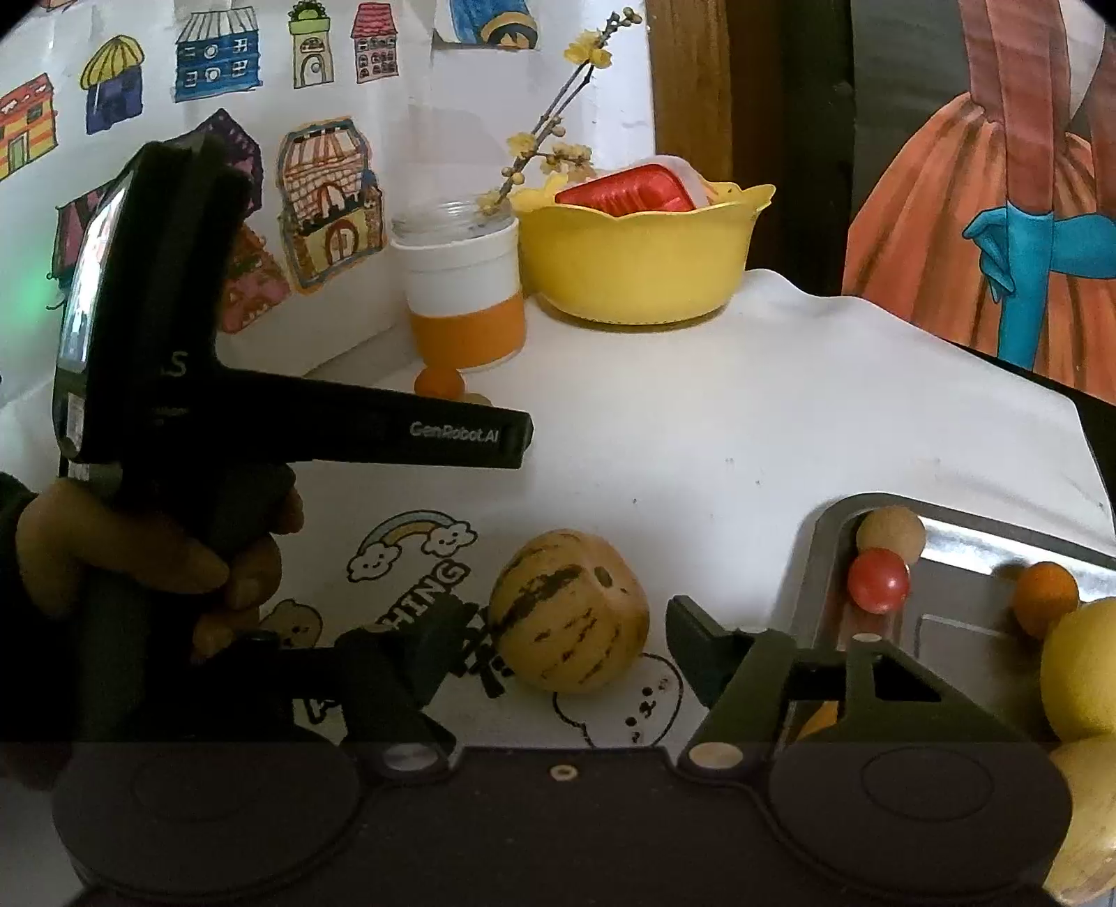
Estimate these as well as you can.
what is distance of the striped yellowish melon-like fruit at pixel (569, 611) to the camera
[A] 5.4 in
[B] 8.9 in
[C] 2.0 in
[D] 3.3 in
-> A
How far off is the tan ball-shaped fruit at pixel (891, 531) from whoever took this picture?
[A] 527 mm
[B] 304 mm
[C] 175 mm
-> C
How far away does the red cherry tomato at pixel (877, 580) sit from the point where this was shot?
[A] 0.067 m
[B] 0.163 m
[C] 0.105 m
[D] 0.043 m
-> B
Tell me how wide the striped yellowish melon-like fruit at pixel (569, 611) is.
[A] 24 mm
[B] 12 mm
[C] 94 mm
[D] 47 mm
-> D
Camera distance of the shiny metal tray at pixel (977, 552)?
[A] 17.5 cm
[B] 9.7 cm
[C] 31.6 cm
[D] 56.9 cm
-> A
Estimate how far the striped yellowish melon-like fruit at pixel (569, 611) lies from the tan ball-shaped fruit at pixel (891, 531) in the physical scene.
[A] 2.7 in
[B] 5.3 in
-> B
